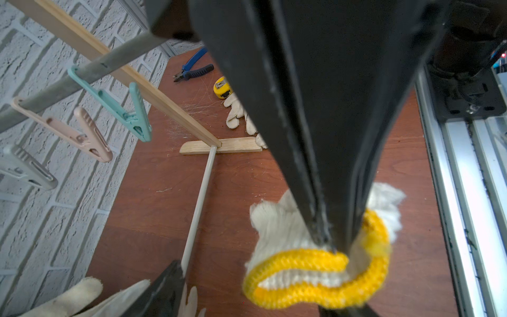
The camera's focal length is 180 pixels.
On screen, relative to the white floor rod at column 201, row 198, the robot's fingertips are lower.
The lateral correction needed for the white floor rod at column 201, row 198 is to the left.
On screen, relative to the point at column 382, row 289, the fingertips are higher.
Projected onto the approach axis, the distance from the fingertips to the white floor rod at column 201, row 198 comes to 9.5 inches.
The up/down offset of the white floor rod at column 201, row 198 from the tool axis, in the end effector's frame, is 5.6 inches down.
